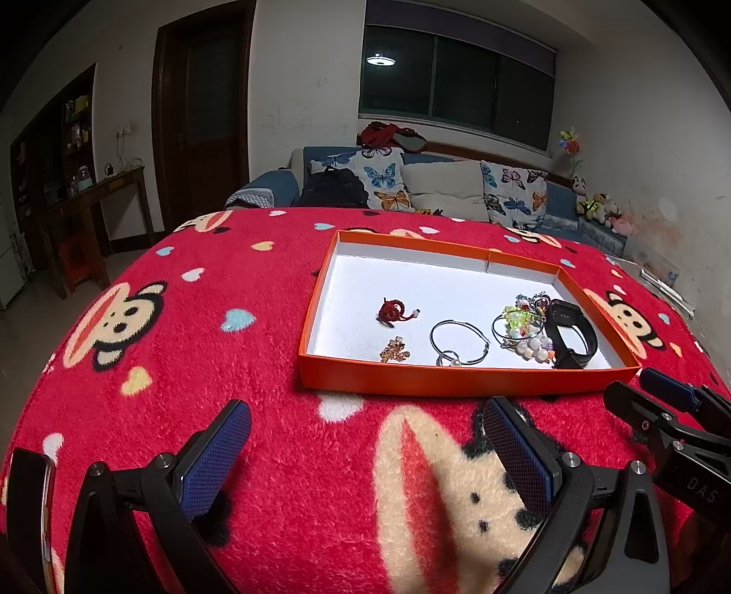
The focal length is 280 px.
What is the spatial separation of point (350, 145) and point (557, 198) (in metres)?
1.668

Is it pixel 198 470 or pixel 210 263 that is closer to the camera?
pixel 198 470

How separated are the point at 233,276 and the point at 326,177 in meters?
1.365

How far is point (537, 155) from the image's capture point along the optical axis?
211.8 cm

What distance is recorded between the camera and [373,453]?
0.141 meters

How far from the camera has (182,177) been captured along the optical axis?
5.746 feet

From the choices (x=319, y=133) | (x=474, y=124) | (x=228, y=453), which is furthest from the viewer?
(x=474, y=124)

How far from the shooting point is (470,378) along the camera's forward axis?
0.158m

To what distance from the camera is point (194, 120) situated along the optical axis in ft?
4.953

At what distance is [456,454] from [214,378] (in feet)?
0.537

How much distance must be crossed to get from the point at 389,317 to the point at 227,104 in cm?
233.3

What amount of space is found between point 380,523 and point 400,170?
5.962ft

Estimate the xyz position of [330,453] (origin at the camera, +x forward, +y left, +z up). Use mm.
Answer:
(140, 19, -73)

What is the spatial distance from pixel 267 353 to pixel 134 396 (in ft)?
0.370

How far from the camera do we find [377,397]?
0.562 feet

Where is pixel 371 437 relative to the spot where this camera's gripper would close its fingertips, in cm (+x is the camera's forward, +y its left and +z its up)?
(1.9, -0.3, -3.3)

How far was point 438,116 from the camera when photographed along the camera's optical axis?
2086mm

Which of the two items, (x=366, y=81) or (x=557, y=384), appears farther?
(x=366, y=81)

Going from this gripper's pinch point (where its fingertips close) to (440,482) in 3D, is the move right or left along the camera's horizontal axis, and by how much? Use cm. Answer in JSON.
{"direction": "right", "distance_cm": 4.0}

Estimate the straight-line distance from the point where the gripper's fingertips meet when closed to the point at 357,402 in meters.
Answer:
0.042

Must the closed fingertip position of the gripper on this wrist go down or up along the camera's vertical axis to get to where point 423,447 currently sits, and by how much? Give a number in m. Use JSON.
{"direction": "down", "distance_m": 0.038}

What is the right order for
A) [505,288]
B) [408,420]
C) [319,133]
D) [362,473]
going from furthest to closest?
[319,133] > [505,288] > [408,420] > [362,473]

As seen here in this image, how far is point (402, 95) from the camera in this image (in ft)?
6.397

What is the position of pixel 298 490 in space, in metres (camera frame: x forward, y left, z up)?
(0.121, 0.034, -0.087)

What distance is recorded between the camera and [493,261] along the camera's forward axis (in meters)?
0.310

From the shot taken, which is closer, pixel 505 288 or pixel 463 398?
pixel 463 398

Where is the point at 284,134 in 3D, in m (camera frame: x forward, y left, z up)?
(1.592, 0.567, 1.283)
